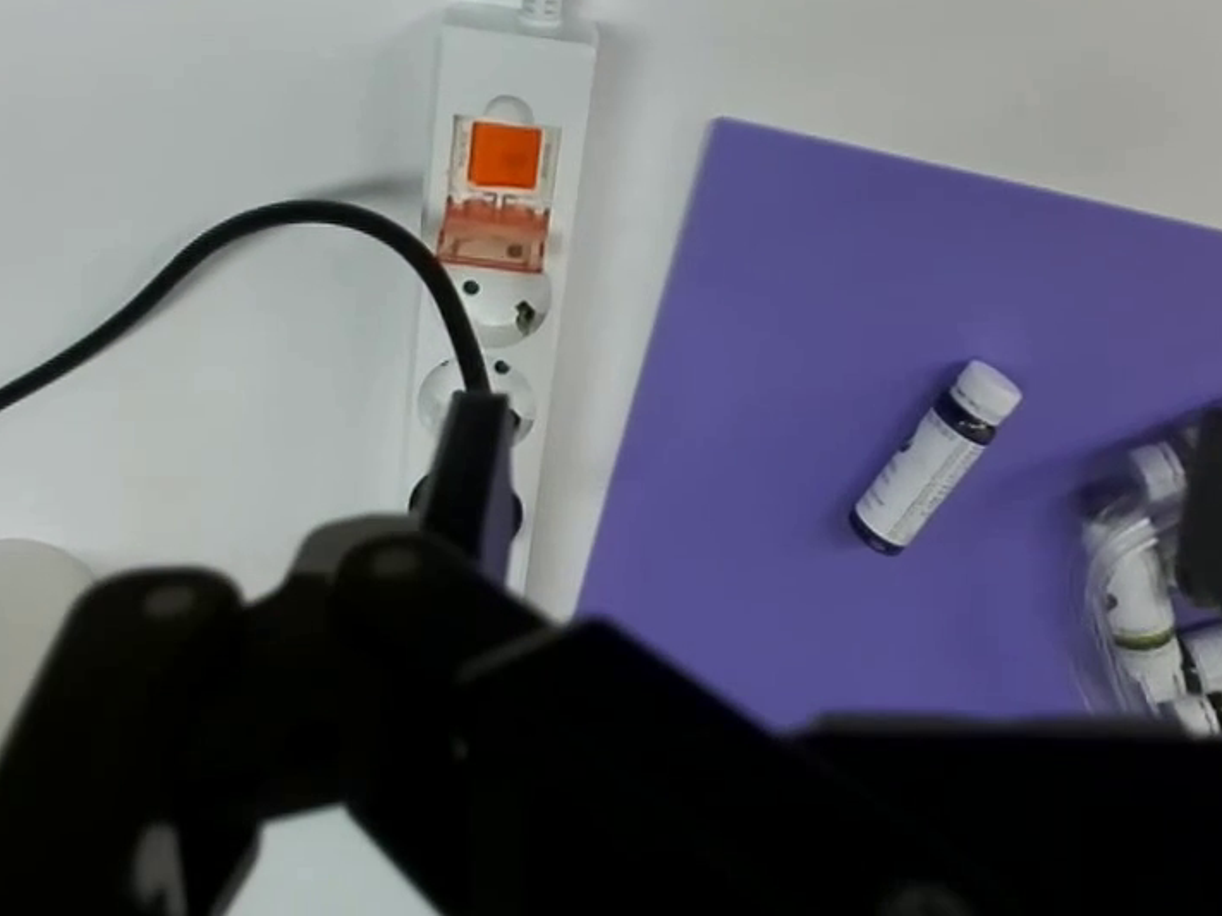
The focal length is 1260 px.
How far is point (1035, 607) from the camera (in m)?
0.518
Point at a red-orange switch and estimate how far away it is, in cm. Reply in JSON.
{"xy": [504, 157], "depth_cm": 39.5}
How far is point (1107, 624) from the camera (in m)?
0.500
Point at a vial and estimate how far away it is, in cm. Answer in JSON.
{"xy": [932, 459], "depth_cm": 46.5}
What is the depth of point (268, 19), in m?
0.410
